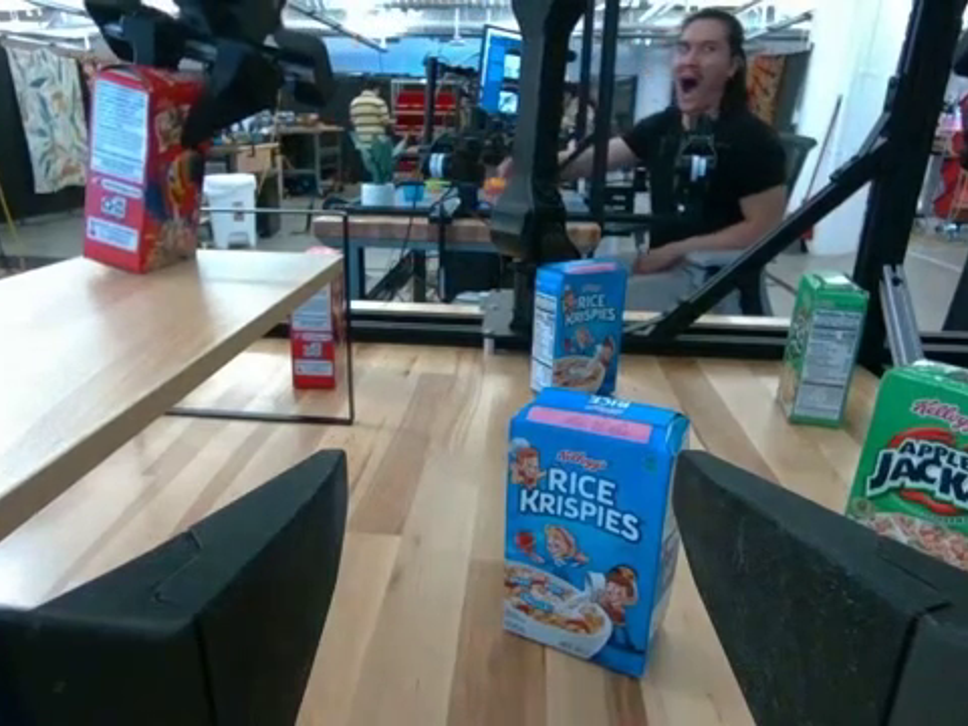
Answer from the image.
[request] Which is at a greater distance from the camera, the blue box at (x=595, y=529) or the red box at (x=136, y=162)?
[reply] The red box.
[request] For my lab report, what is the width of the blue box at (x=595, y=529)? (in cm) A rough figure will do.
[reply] 7 centimetres.
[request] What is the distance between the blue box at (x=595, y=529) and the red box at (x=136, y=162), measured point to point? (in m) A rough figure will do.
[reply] 0.36 metres.
